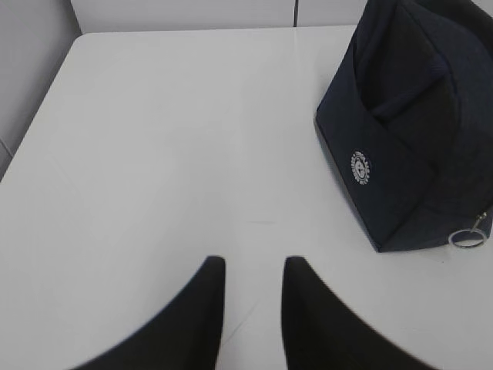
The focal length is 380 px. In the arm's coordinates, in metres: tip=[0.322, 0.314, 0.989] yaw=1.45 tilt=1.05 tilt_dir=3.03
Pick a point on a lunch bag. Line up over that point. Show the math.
Lunch bag: pixel (412, 123)
Going straight down, the gripper lands: below the picture
Error right in the picture ≈ 0.129 m
Error up in the picture ≈ 0.180 m
Picture right, in the arm's axes = (cos(yaw), sin(yaw)) = (cos(1.45), sin(1.45)) = (0.121, 0.993)
Picture up, in the arm's axes = (-sin(yaw), cos(yaw)) = (-0.993, 0.121)
Move = error right * picture right + error up * picture up = 0.129 * (0.121, 0.993) + 0.180 * (-0.993, 0.121) = (-0.163, 0.150) m
New position = tip + move = (0.322, 0.314) + (-0.163, 0.150) = (0.159, 0.464) m
Distance to move = sqrt((-0.163)^2 + 0.150^2) = 0.222 m
Lined up before the move (within 0.02 m)? 0.222 >= 0.02, so no
